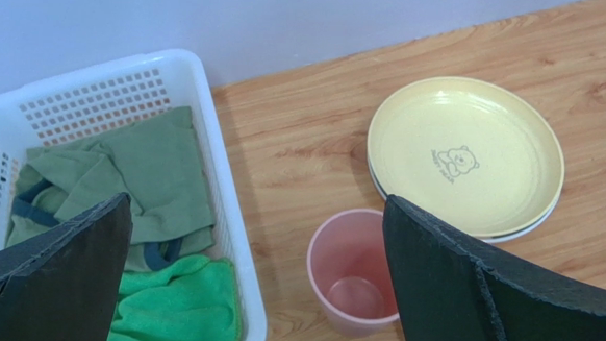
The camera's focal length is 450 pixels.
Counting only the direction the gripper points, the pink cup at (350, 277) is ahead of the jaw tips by 11 centimeters.
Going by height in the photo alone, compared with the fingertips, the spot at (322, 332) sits lower.
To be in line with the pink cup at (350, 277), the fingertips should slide 9 centimeters right.
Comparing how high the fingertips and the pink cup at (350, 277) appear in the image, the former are higher.
